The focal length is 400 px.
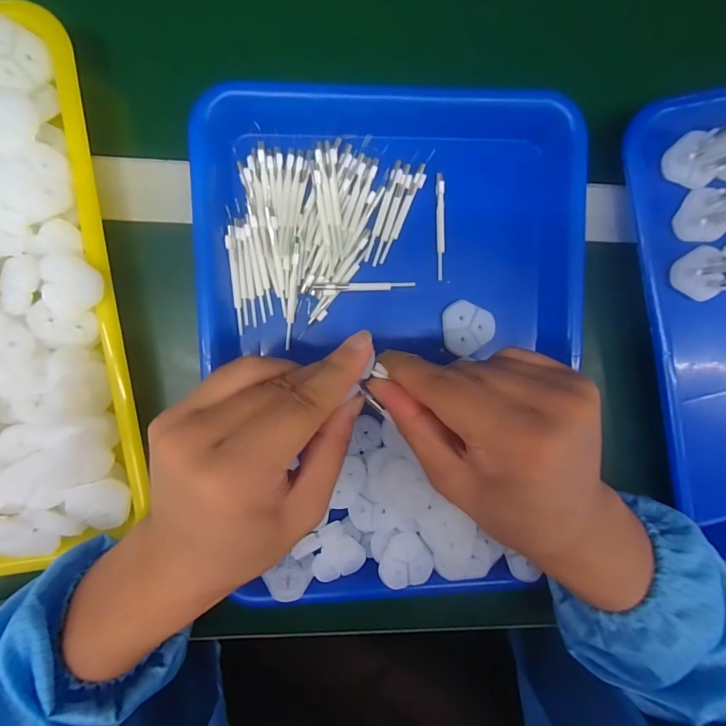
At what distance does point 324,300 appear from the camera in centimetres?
27.3

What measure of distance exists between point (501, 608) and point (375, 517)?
13.4cm

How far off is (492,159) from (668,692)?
33.6 centimetres

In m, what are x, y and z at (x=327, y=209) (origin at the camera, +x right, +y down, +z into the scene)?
(-0.023, -0.099, 0.258)

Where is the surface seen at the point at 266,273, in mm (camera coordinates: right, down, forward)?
(-65, -60, 267)

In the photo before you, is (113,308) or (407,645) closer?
(113,308)

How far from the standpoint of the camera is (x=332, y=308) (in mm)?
276

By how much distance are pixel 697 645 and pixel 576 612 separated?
0.187 ft

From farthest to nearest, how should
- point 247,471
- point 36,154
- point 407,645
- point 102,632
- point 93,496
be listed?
point 407,645 → point 93,496 → point 36,154 → point 102,632 → point 247,471

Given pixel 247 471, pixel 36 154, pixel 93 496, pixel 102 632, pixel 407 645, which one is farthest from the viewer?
pixel 407 645

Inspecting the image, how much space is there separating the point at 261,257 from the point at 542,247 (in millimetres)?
194

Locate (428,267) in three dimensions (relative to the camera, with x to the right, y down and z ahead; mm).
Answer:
(46, -67, 280)

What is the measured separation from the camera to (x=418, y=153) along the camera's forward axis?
0.27m

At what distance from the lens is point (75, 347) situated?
248mm

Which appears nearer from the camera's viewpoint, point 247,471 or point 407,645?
point 247,471

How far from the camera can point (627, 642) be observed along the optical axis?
0.22 metres

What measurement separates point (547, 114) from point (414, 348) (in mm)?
173

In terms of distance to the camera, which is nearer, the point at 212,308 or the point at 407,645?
the point at 212,308

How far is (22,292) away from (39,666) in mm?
199

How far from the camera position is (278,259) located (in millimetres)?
264

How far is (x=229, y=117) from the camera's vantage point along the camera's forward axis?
0.25m

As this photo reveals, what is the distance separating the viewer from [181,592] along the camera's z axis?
0.19 meters

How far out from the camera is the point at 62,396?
0.24 metres
